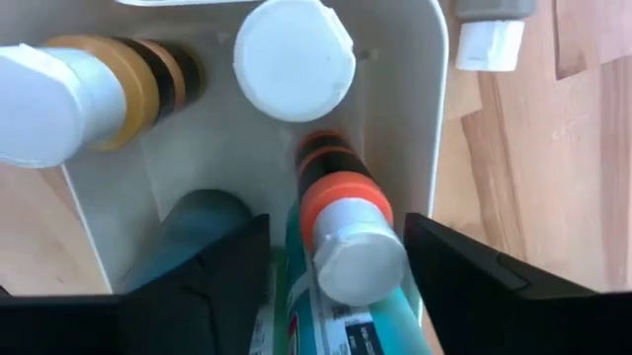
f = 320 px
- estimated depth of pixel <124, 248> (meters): 0.155
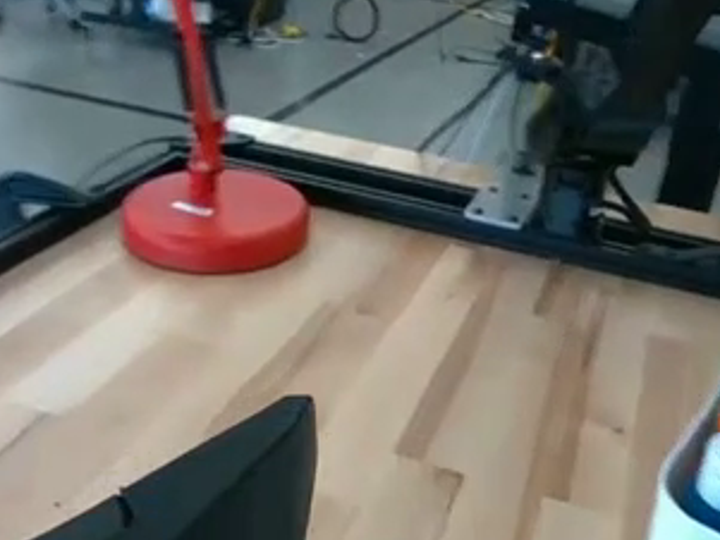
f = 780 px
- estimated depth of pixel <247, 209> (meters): 0.639
